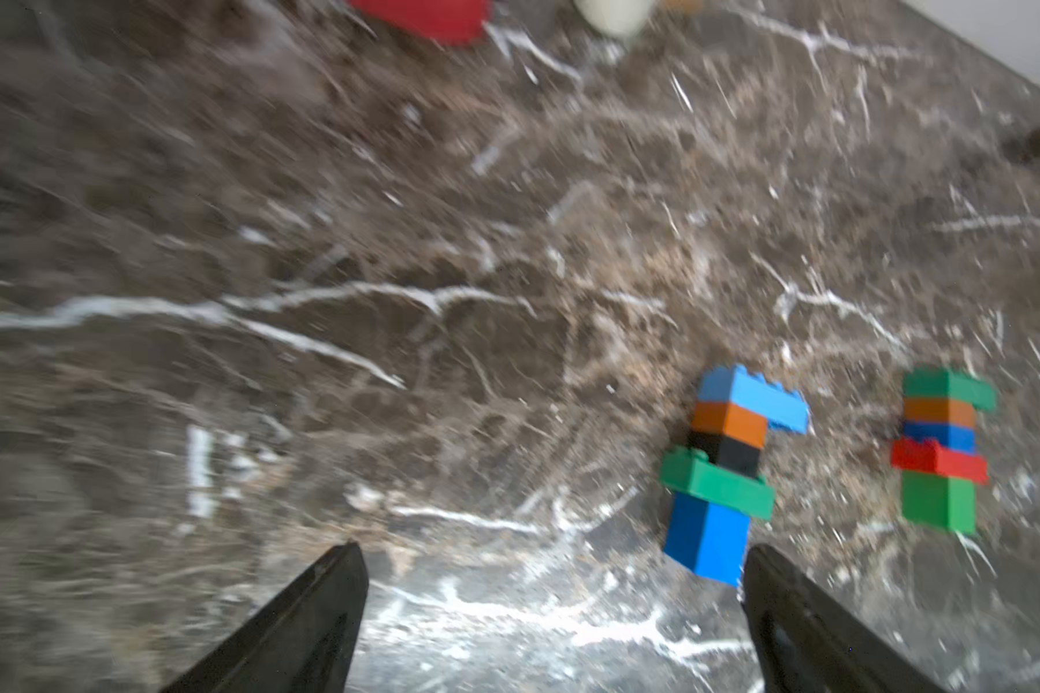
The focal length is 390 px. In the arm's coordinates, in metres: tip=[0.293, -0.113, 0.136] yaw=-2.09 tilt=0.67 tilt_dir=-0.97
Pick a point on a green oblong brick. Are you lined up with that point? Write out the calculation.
Green oblong brick: pixel (691, 474)
Going straight down, the gripper lands at: (473, 472)
Gap right in the image ≈ 0.124 m
Gap up in the image ≈ -0.003 m
Image right, in the arm's axes = (cos(yaw), sin(yaw)) = (cos(-2.09), sin(-2.09)) = (-0.496, -0.868)
Image up, in the arm's axes = (-sin(yaw), cos(yaw)) = (0.868, -0.496)
Move = gap right × image right + gap up × image up = 0.124 × (-0.496, -0.868) + (-0.003) × (0.868, -0.496) = (-0.064, -0.106) m
Target = tip + move = (0.293, -0.113) + (-0.064, -0.106) = (0.229, -0.219) m
Distance to move = √((-0.064)² + (-0.106)²) = 0.124 m
Lined up (within 0.02 m)? 0.124 ≥ 0.02, so no
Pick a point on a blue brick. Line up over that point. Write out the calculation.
Blue brick: pixel (706, 537)
Going straight down, the gripper lands at: (473, 472)
Gap right in the image ≈ 0.132 m
Gap up in the image ≈ -0.037 m
Image right, in the arm's axes = (cos(yaw), sin(yaw)) = (cos(-2.09), sin(-2.09)) = (-0.496, -0.868)
Image up, in the arm's axes = (-sin(yaw), cos(yaw)) = (0.868, -0.496)
Move = gap right × image right + gap up × image up = 0.132 × (-0.496, -0.868) + (-0.037) × (0.868, -0.496) = (-0.098, -0.096) m
Target = tip + move = (0.293, -0.113) + (-0.098, -0.096) = (0.195, -0.209) m
Distance to move = √((-0.098)² + (-0.096)²) = 0.137 m
Lined up already (within 0.02 m)? 0.137 ≥ 0.02, so no
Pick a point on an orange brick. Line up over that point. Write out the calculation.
Orange brick: pixel (718, 417)
Going straight down, the gripper lands at: (473, 472)
Gap right in the image ≈ 0.149 m
Gap up in the image ≈ 0.028 m
Image right, in the arm's axes = (cos(yaw), sin(yaw)) = (cos(-2.09), sin(-2.09)) = (-0.496, -0.868)
Image up, in the arm's axes = (-sin(yaw), cos(yaw)) = (0.868, -0.496)
Move = gap right × image right + gap up × image up = 0.149 × (-0.496, -0.868) + 0.028 × (0.868, -0.496) = (-0.050, -0.143) m
Target = tip + move = (0.293, -0.113) + (-0.050, -0.143) = (0.243, -0.256) m
Distance to move = √((-0.050)² + (-0.143)²) = 0.151 m
Lined up already (within 0.02 m)? 0.151 ≥ 0.02, so no
